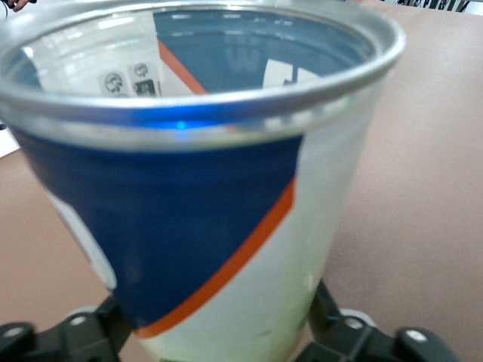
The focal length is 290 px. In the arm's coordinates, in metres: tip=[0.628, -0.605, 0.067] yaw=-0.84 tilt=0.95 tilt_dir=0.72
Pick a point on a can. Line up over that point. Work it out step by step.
Can: at (196, 212)
Spot straight below the gripper: (225, 294)
Error right in the picture ≈ -0.005 m
Error up in the picture ≈ -0.016 m (as if seen from straight overhead; perspective puts the point's pixel above the landing spot)
Picture right, in the arm's axes = (cos(yaw), sin(yaw)) = (cos(-0.84), sin(-0.84)) = (0.667, -0.745)
Picture up, in the arm's axes = (-sin(yaw), cos(yaw)) = (0.745, 0.667)
Move = error right * picture right + error up * picture up = -0.005 * (0.667, -0.745) + (-0.016) * (0.745, 0.667) = (-0.015, -0.007) m
New position = tip + move = (0.628, -0.605) + (-0.015, -0.007) = (0.613, -0.612) m
Length of the move = sqrt((-0.015)^2 + (-0.007)^2) = 0.017 m
Already lined up (within 0.02 m)? 0.017 < 0.02, so yes
